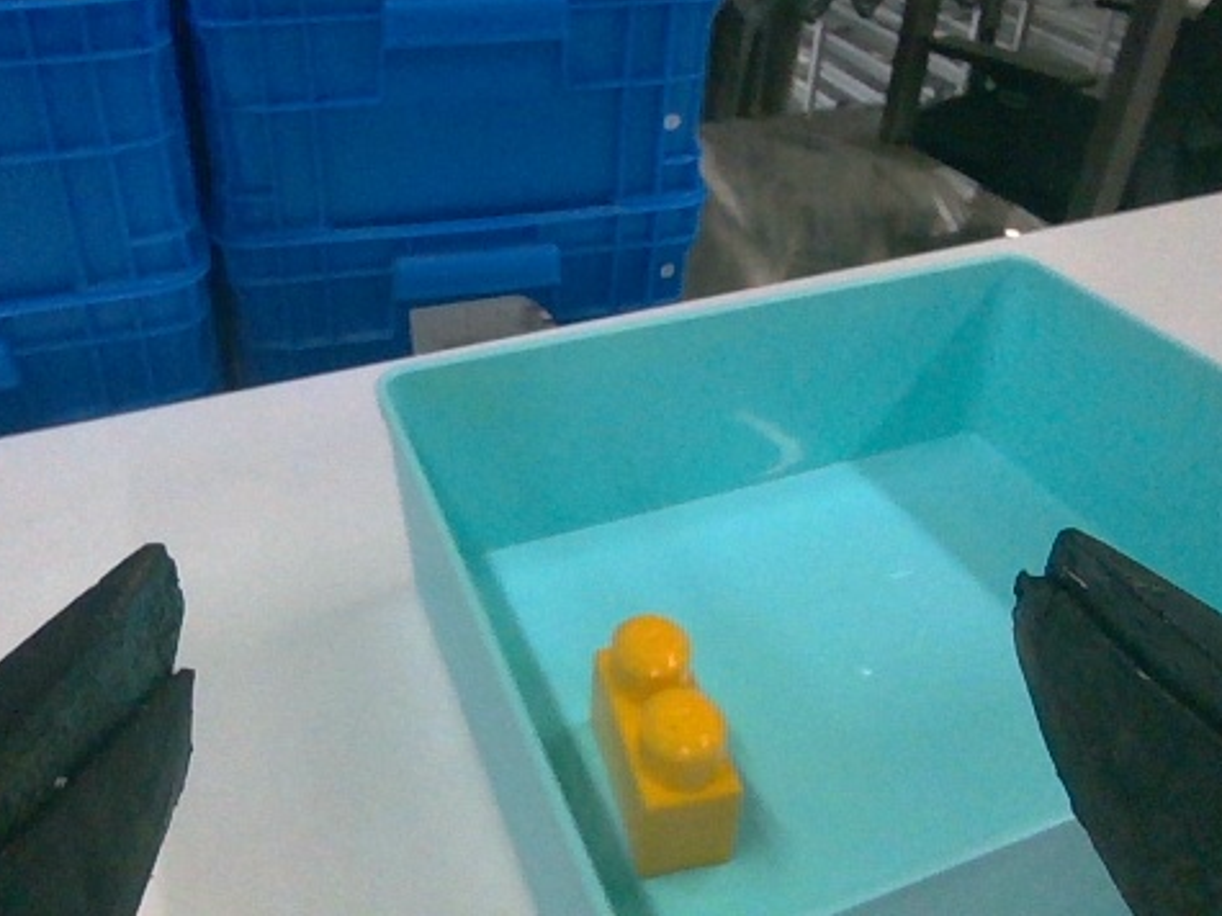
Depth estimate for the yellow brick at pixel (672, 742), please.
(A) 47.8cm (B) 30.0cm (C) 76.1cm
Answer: B
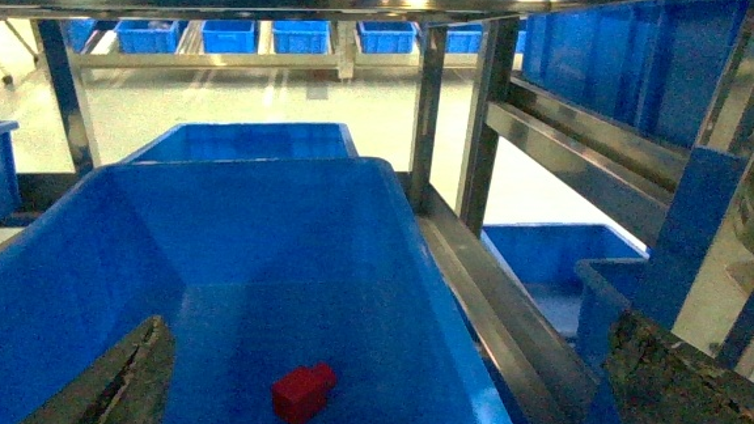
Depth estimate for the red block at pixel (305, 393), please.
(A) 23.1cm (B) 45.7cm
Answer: B
